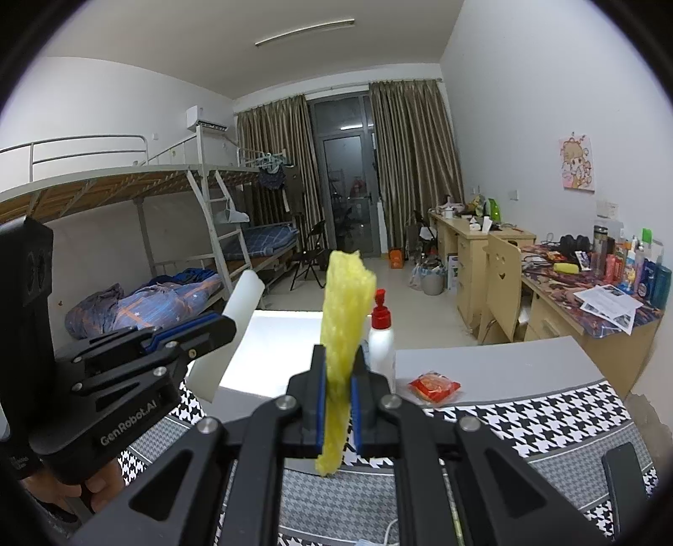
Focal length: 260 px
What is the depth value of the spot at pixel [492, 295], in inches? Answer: About 44.6 in.
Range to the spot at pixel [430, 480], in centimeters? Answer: About 4.2 cm.
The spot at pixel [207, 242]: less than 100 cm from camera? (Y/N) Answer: N.
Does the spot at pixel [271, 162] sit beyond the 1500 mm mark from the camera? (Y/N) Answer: Y.
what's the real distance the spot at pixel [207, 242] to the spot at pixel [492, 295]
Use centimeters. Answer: About 315.4 cm.
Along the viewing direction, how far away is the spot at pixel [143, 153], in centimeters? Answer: About 184.8 cm.
